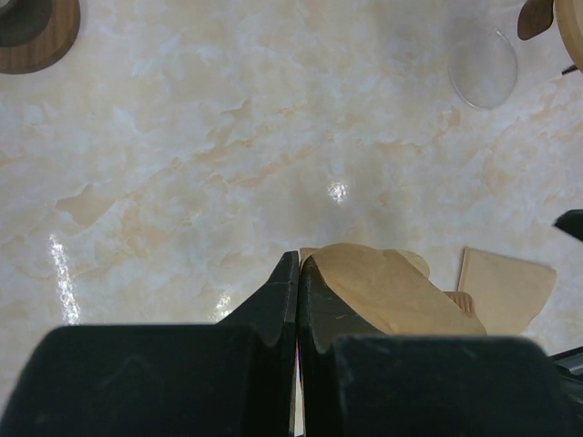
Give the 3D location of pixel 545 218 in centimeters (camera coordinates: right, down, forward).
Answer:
(27.4, -0.1, 38.7)

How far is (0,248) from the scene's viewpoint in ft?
0.89

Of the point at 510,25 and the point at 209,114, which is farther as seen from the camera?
the point at 510,25

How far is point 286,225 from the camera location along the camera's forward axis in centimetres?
32.2

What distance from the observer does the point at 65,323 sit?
28.4 centimetres

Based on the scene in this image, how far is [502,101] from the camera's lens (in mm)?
368

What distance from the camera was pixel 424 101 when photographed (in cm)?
34.8

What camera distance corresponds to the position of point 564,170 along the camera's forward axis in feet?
1.28

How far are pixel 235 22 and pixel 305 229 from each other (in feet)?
0.63

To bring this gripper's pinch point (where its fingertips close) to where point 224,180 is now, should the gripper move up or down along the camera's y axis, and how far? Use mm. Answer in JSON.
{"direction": "up", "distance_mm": 52}

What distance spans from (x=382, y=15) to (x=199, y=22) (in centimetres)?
16.9

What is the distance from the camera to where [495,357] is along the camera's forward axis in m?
0.03

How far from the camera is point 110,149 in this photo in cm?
28.7

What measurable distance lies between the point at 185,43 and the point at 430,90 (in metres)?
0.23

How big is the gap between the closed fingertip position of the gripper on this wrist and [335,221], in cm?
18.8

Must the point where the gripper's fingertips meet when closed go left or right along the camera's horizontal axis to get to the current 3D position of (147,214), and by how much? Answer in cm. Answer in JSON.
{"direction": "left", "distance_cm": 12.5}

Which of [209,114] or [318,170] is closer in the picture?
[209,114]

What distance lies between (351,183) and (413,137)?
0.08 m

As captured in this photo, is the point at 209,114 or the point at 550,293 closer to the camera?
the point at 209,114

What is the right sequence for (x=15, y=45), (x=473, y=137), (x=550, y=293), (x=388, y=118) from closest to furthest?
(x=15, y=45) < (x=388, y=118) < (x=473, y=137) < (x=550, y=293)

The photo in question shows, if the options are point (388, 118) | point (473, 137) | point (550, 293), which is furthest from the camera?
point (550, 293)

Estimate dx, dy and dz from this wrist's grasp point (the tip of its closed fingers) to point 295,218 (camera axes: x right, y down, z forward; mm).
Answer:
(-1, -20, 175)

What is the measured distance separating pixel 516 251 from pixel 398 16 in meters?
0.27

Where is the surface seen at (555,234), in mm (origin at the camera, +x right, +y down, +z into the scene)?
(288, 17, 391)

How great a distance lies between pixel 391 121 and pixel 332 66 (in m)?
0.08

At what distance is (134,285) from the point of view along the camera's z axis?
0.29 metres

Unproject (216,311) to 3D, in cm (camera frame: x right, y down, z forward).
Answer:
(-7.0, 8.1, 31.1)
